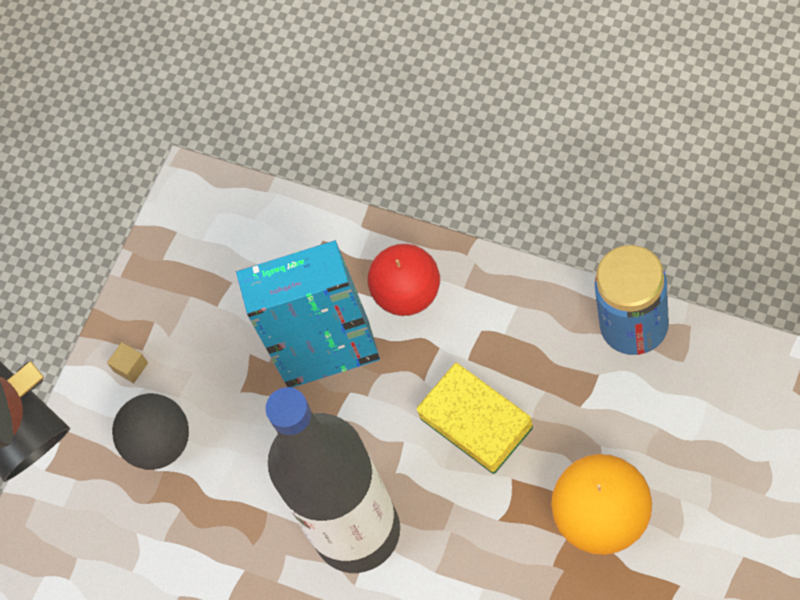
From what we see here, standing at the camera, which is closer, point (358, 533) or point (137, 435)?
point (358, 533)

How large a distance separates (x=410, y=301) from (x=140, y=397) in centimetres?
24.8

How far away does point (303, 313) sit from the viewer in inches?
61.30

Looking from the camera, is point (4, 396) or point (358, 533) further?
point (358, 533)

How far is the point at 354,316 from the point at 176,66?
3.915 feet

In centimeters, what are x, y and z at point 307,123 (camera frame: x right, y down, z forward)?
(-12.8, -24.4, 262.6)

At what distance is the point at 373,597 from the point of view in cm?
159.6

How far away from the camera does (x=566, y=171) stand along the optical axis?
99.91 inches

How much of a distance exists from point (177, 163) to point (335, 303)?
12.35 inches

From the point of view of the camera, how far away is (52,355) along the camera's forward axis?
2.540 m

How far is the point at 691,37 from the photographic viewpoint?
2.592 metres

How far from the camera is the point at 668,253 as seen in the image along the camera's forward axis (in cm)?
246.8

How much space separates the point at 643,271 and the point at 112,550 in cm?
51.7

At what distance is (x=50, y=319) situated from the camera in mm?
2562

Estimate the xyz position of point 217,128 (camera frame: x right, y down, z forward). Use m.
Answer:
(-0.254, -0.239, 2.644)

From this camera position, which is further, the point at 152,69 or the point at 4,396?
the point at 152,69

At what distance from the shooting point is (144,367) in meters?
1.711
